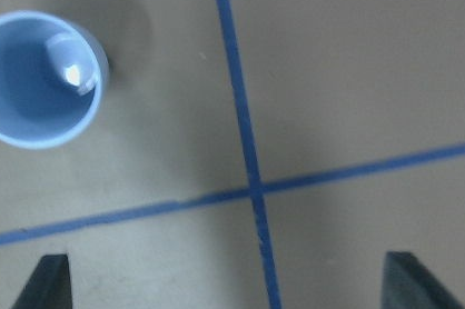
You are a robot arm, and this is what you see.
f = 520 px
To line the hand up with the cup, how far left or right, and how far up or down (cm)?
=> 13.3 to the left, then 4.0 up
